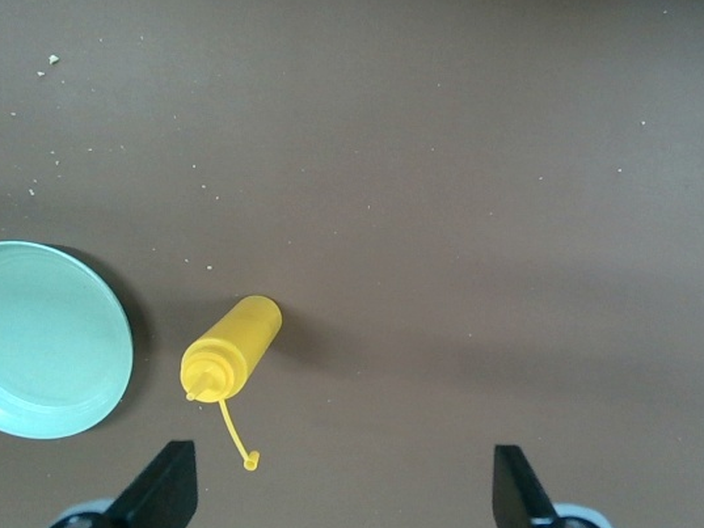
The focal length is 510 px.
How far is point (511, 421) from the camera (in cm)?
51.4
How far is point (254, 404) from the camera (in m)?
0.516
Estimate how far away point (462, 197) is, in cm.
47.0
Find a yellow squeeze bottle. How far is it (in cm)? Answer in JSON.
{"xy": [218, 363], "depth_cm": 35.2}
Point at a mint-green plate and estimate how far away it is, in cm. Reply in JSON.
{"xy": [46, 339], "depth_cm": 50.0}
